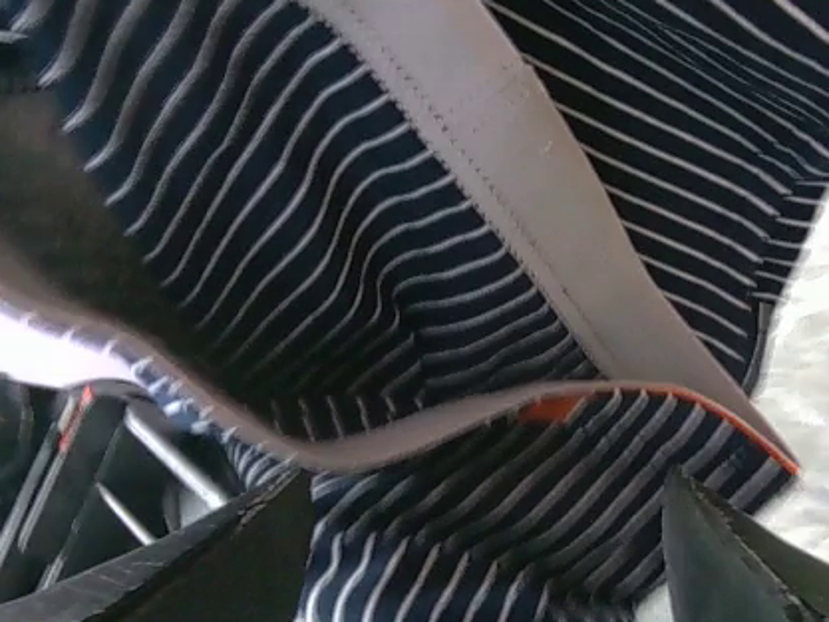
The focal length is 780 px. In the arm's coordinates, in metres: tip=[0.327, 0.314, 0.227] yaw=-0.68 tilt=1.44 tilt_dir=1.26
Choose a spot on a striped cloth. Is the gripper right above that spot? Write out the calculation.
Striped cloth: at (533, 509)
Where the gripper would land: (579, 495)
Error right in the picture ≈ -0.002 m
Error up in the picture ≈ -0.003 m
Picture right, in the arm's axes = (cos(yaw), sin(yaw)) = (cos(-0.68), sin(-0.68)) = (0.778, -0.629)
Picture up, in the arm's axes = (-sin(yaw), cos(yaw)) = (0.629, 0.778)
Move = error right × picture right + error up × picture up = -0.002 × (0.778, -0.629) + (-0.003) × (0.629, 0.778) = (-0.003, -0.001) m
Target = tip + move = (0.327, 0.314) + (-0.003, -0.001) = (0.324, 0.313) m
Length of the move = √((-0.003)² + (-0.001)²) = 0.003 m
Lined up (within 0.02 m)? 0.003 < 0.02, so yes
